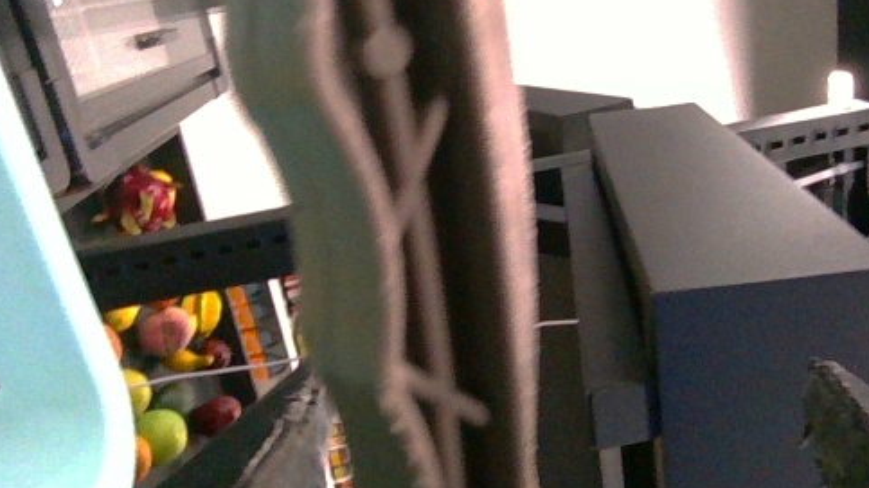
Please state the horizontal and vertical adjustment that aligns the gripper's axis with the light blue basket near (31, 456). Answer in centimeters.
Left 15.7 cm, then down 10.4 cm
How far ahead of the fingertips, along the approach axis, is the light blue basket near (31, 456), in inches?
3.2 in
